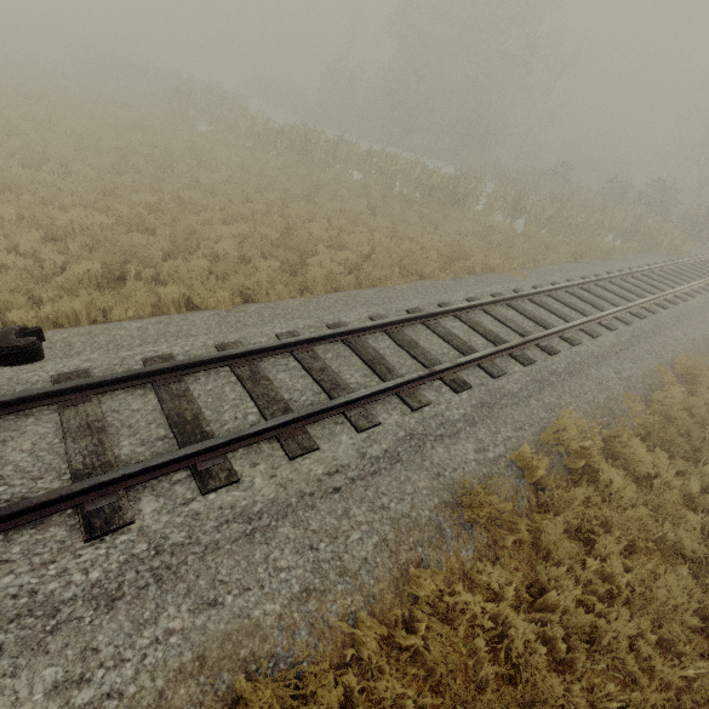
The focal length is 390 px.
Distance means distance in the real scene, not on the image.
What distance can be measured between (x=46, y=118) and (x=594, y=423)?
2261cm

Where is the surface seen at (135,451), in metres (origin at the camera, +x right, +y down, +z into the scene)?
(-2.46, 1.09, 4.38)

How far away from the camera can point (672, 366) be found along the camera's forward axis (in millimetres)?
9536

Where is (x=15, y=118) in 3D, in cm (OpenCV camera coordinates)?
(-1367, -951, 1625)

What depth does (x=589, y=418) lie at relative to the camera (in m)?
6.99

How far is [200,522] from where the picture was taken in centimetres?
388

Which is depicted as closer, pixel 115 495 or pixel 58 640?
pixel 58 640

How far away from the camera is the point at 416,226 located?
51.0 feet

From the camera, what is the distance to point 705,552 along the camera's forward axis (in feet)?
16.7

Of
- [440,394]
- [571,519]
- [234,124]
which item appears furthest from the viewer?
[234,124]

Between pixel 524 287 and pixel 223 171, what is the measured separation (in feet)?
40.0

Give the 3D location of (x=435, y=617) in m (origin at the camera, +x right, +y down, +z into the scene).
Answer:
(0.88, 2.85, 4.09)

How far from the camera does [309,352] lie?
6482 mm

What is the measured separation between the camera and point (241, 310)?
749 centimetres

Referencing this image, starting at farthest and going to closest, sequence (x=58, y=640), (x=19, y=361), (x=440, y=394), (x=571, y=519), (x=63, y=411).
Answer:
(x=440, y=394) > (x=571, y=519) > (x=63, y=411) > (x=19, y=361) > (x=58, y=640)

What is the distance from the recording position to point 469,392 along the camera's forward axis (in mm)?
6567

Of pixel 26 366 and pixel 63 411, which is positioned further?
pixel 26 366

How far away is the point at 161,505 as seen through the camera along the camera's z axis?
12.9ft

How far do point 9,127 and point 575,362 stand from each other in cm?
1996

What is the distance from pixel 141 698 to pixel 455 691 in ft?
9.10

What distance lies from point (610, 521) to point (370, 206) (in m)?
14.3
